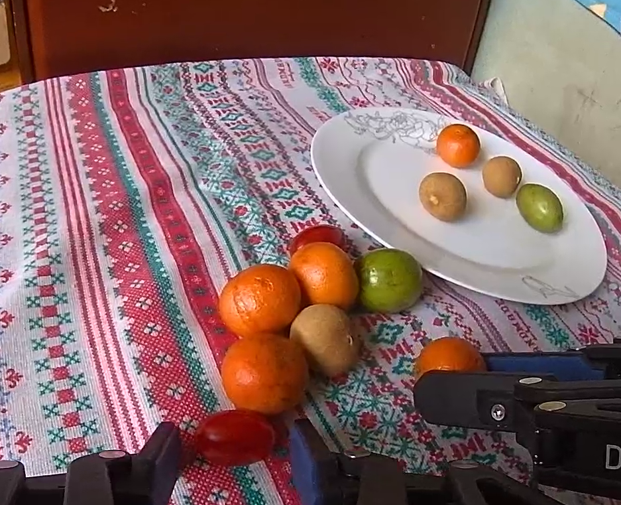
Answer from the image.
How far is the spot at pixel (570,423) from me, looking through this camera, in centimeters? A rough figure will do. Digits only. 10
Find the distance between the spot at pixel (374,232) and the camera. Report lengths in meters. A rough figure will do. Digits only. 0.24
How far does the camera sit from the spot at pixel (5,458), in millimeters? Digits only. 139
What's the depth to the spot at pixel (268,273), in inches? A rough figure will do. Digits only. 8
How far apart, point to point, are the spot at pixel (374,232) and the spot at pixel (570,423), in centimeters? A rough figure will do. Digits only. 16
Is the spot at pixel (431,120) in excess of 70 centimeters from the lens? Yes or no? No
